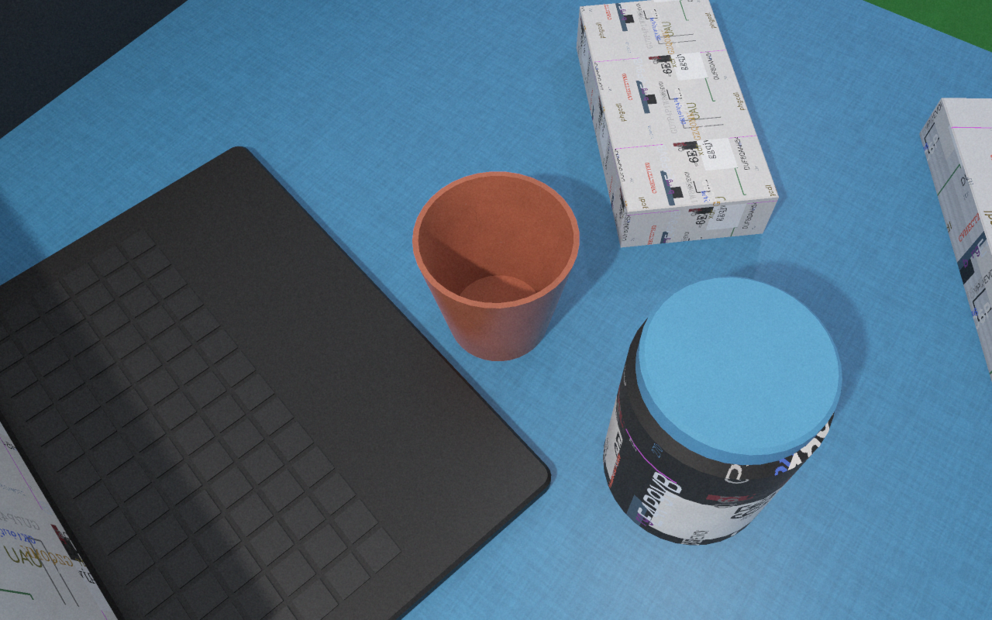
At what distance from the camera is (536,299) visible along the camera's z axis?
1.282 ft

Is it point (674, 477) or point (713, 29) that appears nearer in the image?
point (674, 477)

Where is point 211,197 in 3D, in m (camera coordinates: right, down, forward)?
(-0.181, -0.072, 0.515)

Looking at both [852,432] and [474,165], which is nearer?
[852,432]

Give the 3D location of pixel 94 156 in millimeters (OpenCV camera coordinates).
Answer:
(-273, -105, 550)

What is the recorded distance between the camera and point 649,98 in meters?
0.514

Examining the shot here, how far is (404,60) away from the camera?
23.24 inches

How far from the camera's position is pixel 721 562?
1.330 feet

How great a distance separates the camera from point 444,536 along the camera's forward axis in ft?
1.322

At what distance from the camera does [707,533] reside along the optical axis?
385 millimetres

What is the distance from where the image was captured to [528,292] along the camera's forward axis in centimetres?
48.3

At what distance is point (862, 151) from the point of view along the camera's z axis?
538 mm

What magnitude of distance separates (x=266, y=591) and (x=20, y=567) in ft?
0.349

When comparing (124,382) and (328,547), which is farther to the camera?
(124,382)

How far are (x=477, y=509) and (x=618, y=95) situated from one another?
0.902ft

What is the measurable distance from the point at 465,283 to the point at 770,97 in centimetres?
26.1

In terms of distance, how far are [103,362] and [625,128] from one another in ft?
1.104
